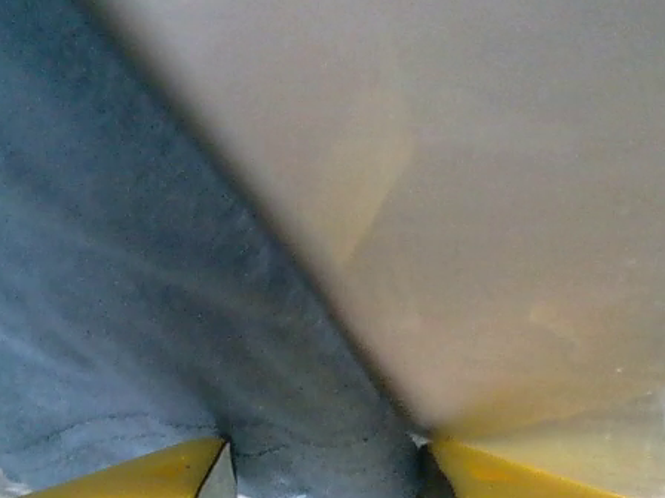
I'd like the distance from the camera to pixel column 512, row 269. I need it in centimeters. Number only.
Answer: 5.7
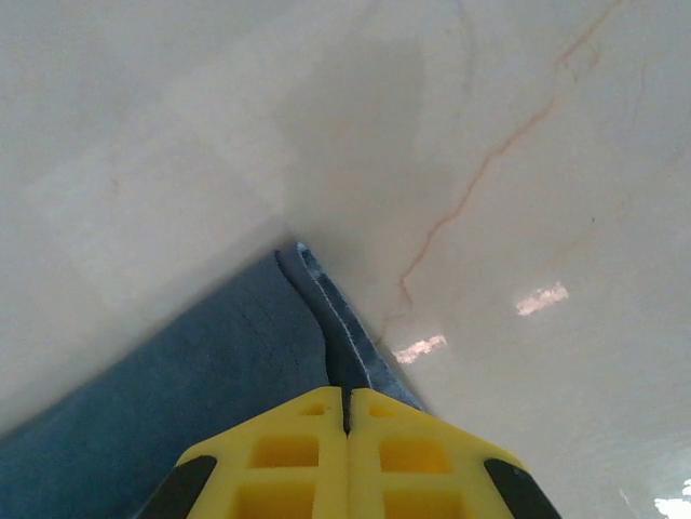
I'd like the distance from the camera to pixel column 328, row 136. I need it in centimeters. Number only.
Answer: 11.8
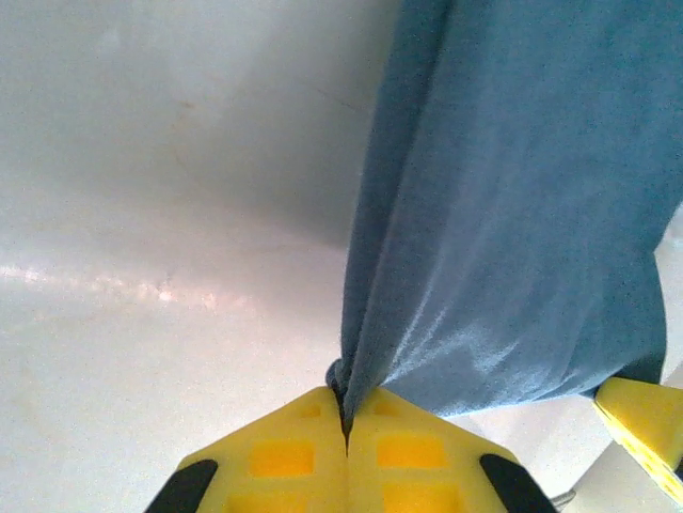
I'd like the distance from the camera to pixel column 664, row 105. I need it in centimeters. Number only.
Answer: 18.5
